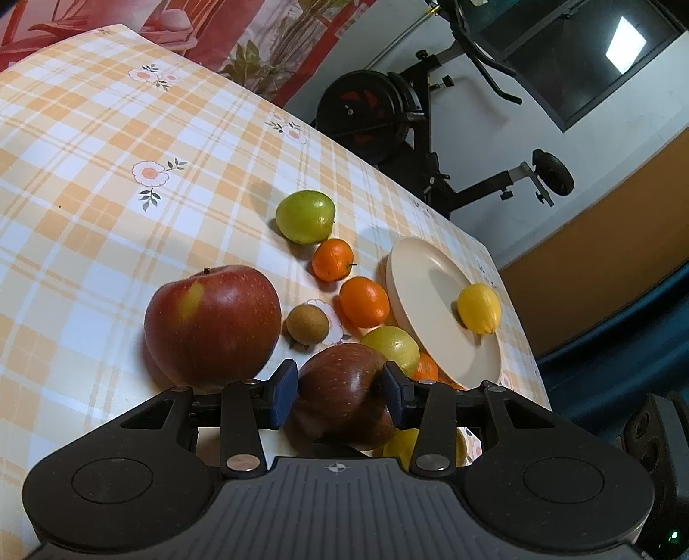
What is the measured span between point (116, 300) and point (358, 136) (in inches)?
53.64

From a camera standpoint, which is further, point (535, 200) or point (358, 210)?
point (535, 200)

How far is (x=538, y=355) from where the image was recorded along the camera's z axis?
87.3 cm

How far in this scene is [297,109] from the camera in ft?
4.641

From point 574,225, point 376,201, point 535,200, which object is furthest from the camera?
point 535,200

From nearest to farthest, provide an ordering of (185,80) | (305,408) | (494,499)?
(494,499) < (305,408) < (185,80)

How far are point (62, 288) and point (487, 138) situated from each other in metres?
1.563

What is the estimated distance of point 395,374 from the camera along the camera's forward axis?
0.129 meters

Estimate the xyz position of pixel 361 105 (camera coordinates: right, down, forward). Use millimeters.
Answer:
(108, -811, 1238)

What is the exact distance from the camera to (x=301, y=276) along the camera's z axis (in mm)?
252

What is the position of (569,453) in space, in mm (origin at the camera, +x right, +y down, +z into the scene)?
(53, 37, 52)

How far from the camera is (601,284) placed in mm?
705

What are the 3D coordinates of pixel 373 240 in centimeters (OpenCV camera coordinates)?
(4.1, -5.7, 35.5)

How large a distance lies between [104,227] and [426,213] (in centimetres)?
48.8

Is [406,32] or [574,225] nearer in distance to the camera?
[574,225]

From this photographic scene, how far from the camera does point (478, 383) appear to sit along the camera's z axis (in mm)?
316

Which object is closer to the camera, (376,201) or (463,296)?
(463,296)

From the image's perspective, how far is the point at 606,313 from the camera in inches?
27.88

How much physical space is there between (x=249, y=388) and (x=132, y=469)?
52 millimetres

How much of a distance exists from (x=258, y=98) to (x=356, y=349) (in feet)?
1.299

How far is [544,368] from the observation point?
860 mm

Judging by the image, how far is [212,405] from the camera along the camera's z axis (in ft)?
0.298

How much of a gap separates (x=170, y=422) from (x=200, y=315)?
0.187 feet
